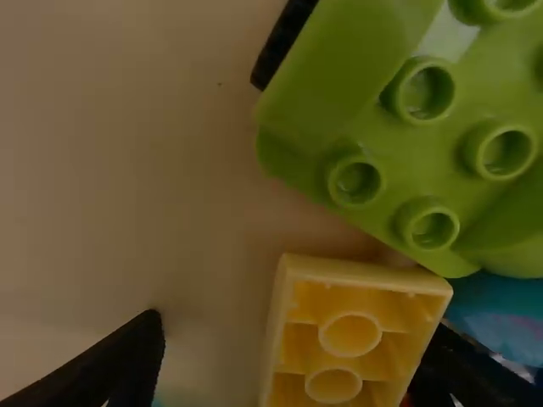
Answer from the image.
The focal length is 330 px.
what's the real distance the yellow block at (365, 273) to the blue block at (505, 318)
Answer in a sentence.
Measured point to point, the yellow block at (365, 273) and the blue block at (505, 318) are 1.2 in apart.
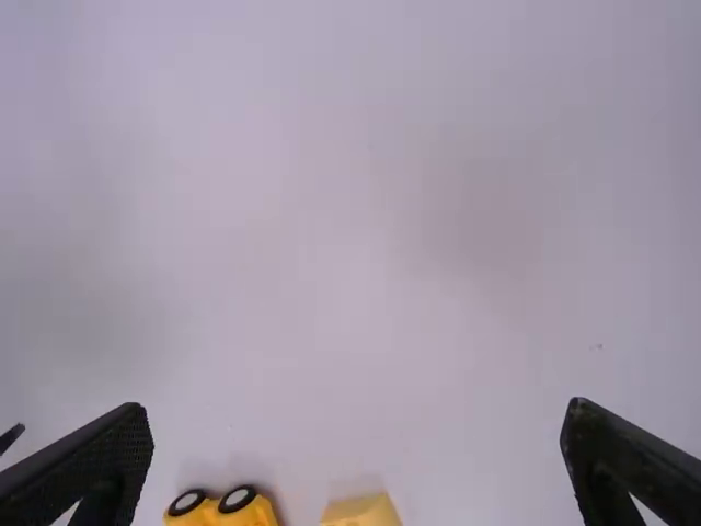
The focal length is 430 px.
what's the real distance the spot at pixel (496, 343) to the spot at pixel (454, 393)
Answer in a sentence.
Measured point to point, the spot at pixel (496, 343) and the spot at pixel (454, 393) are 1.7 in apart.
